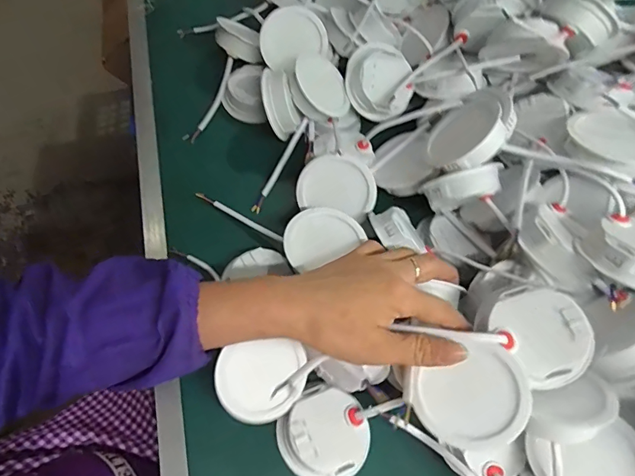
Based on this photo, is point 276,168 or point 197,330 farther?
point 276,168

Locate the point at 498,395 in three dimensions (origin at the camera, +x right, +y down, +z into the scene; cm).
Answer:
(11.6, 10.2, 30.7)

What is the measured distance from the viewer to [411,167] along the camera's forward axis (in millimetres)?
445

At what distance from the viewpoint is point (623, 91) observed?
41.0 cm

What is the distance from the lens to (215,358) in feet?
1.05

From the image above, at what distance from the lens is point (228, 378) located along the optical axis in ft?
1.07

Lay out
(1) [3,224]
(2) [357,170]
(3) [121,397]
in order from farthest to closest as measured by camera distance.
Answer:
(1) [3,224], (3) [121,397], (2) [357,170]

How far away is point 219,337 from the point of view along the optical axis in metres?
0.30

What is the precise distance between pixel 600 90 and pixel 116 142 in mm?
1181

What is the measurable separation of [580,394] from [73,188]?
4.113 ft

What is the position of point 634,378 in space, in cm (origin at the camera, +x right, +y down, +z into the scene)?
(20.9, 9.4, 32.7)

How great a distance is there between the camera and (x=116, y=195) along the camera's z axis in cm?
126.7

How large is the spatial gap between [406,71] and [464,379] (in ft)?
1.00

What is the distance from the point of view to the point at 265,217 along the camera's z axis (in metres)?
0.44

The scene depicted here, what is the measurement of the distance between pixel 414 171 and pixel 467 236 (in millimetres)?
81

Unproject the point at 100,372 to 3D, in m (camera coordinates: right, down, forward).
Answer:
(-0.145, 0.090, 0.283)

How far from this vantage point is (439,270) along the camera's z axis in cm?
35.2

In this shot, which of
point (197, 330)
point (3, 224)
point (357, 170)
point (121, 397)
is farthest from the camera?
point (3, 224)

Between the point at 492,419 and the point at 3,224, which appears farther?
the point at 3,224

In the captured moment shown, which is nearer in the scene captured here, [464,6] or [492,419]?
[492,419]

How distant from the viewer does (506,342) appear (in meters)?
0.32

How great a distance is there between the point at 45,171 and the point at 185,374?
1253 millimetres

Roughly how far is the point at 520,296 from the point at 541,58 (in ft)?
0.78
